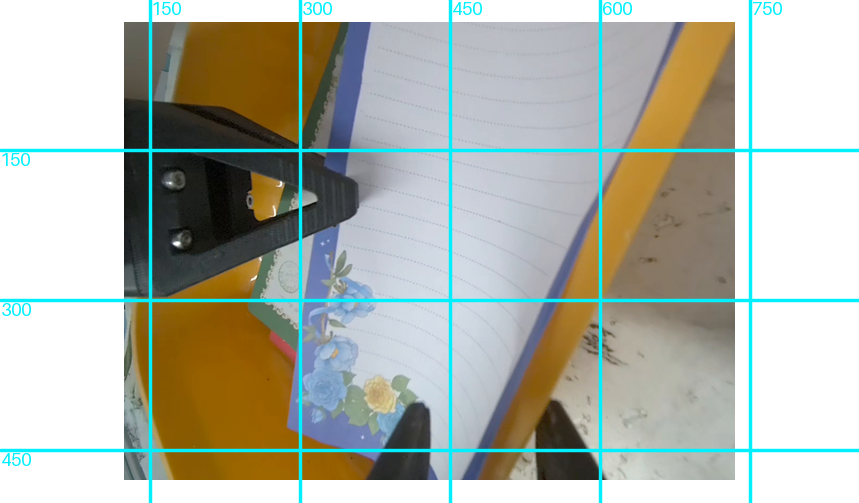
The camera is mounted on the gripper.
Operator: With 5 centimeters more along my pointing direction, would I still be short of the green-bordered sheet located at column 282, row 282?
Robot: Yes
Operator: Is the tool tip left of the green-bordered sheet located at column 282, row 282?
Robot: No
